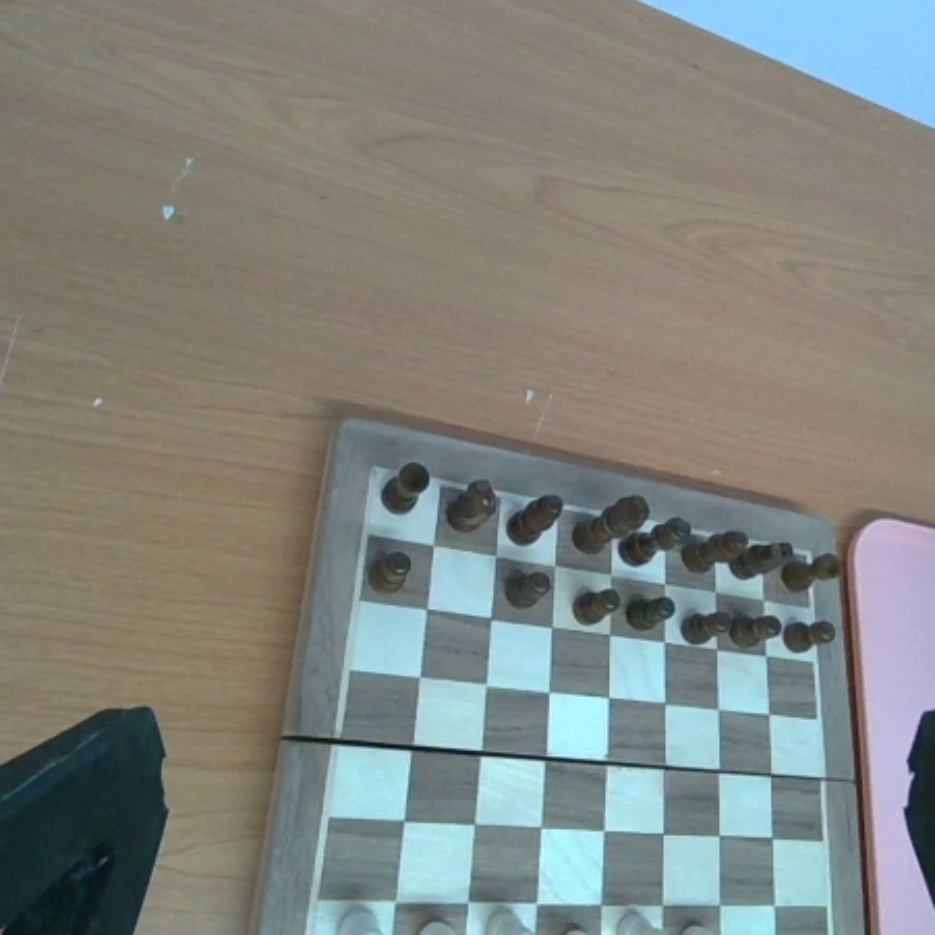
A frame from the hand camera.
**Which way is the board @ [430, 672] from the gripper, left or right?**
left

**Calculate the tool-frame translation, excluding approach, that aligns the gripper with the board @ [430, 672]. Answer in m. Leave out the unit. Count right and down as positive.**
[-0.046, 0.159]

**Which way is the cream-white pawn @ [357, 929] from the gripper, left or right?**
left

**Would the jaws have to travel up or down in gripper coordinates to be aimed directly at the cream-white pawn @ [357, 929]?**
down

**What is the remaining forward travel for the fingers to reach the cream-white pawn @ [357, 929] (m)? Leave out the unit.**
0.133

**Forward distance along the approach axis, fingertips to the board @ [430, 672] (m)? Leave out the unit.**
0.212

